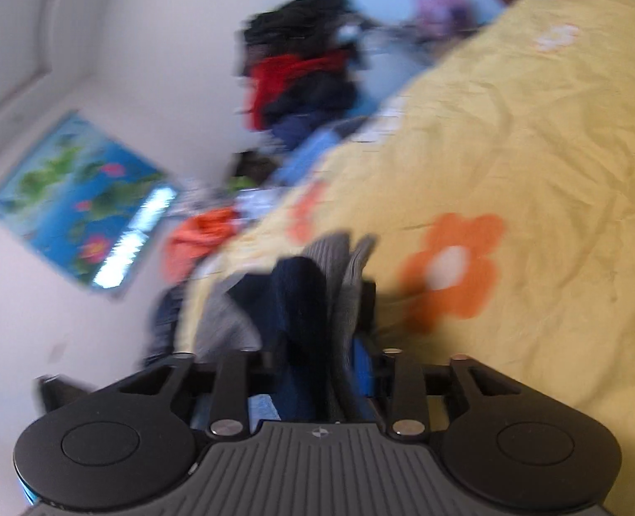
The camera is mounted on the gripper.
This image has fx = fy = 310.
### Could you estimate how far the point at (x=116, y=245) is from the camera? Roughly is fine.
195 cm

### Who's closer to the camera, the point at (x=177, y=24) or the point at (x=391, y=251)?
The point at (x=391, y=251)

### What is the depth value of the point at (x=106, y=298)? Roughly is fine.
179 cm

### How much distance separates the camera from the point at (x=434, y=122)? Roughly is fine.
30 cm

### Which is closest to the camera between the point at (x=464, y=48) and the point at (x=248, y=264)?
The point at (x=464, y=48)

### Estimate, in the real 3D scene, the distance from the point at (x=248, y=264) to the point at (x=177, y=24). Roughly is fine.
235 cm

